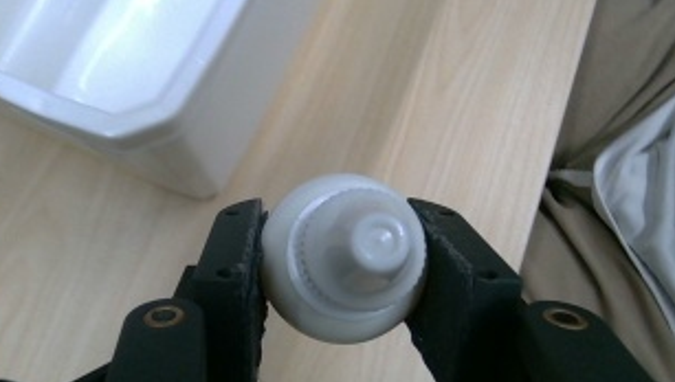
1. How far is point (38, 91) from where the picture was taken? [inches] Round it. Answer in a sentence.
The distance from the camera to point (38, 91) is 5 in.
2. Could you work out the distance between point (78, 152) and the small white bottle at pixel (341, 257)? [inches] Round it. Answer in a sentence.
A straight line from point (78, 152) to the small white bottle at pixel (341, 257) would be 9 in long.
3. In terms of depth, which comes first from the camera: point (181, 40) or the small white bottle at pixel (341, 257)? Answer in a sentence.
Between the small white bottle at pixel (341, 257) and point (181, 40), the nearer to the camera turns out to be the small white bottle at pixel (341, 257).
